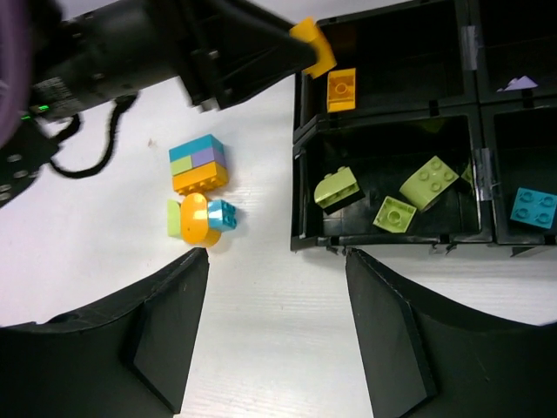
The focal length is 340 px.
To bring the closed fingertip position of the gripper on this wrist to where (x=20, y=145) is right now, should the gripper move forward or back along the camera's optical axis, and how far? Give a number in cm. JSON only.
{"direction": "forward", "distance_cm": 7.5}

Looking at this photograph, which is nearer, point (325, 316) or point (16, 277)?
point (325, 316)

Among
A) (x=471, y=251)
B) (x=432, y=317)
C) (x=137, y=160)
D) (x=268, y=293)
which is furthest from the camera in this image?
(x=137, y=160)

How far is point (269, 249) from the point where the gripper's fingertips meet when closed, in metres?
0.25

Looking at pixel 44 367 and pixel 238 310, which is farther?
pixel 238 310

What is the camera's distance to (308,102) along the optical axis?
0.39 m

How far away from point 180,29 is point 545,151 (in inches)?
13.58

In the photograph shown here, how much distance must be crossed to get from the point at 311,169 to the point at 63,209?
404 millimetres

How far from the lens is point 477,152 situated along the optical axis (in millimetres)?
277

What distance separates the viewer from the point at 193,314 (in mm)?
128

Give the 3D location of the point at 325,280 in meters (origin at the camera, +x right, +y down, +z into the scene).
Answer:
(0.054, 0.079, 0.372)

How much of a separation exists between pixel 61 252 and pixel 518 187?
0.59m

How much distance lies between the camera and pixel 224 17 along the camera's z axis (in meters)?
0.22

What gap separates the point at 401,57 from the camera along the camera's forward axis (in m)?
0.40

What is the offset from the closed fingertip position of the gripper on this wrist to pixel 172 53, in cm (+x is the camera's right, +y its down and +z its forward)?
(-6.6, -12.0, 6.9)

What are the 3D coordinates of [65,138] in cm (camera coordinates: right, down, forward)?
(-16.4, -5.4, 26.5)

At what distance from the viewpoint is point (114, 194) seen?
0.50 metres

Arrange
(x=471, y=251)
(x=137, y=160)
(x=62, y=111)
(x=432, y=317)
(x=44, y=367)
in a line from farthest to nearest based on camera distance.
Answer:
(x=137, y=160) → (x=471, y=251) → (x=62, y=111) → (x=432, y=317) → (x=44, y=367)

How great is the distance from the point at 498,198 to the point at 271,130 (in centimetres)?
26.6

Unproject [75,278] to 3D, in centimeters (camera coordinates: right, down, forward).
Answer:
(-28.8, 10.2, 48.9)

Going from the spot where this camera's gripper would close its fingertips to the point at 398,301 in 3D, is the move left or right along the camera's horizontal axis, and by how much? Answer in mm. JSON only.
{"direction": "right", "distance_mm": 31}

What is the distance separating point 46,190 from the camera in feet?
1.82

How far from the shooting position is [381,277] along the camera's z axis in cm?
10.5

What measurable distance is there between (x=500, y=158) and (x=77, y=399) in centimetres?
38.9

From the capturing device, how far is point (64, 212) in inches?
20.80

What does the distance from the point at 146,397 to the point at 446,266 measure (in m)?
0.32

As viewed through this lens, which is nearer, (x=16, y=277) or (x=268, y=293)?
(x=268, y=293)
